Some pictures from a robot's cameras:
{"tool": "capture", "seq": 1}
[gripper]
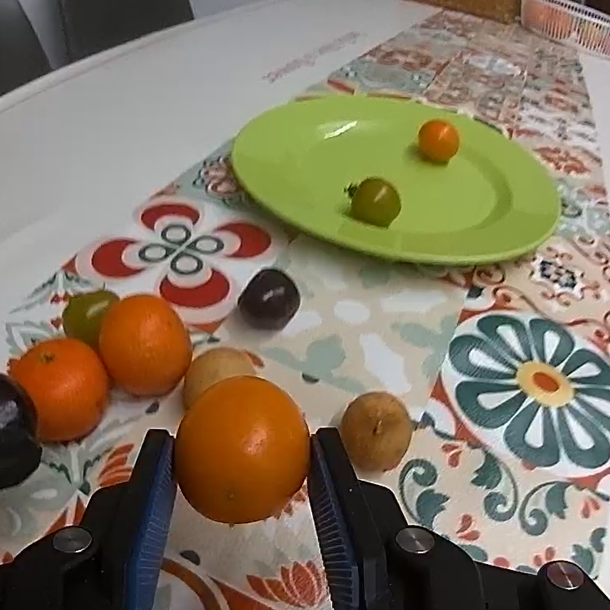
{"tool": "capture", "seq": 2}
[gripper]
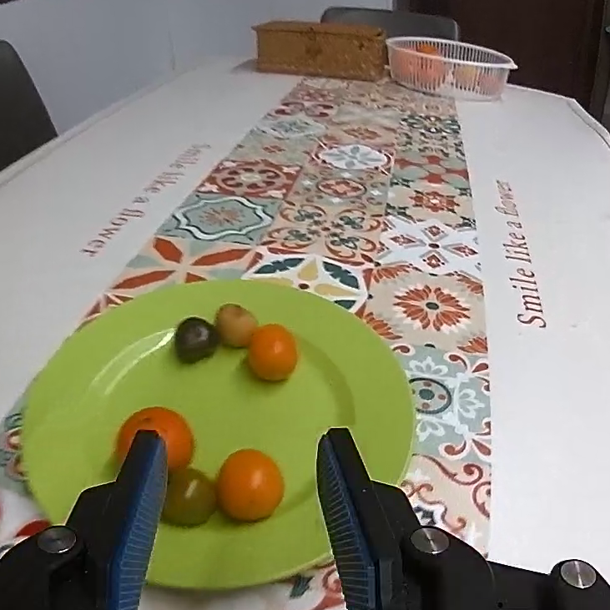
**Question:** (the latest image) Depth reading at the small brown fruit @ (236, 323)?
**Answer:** I'd estimate 319 millimeters.

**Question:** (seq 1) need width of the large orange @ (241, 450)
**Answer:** Roughly 30 millimeters.

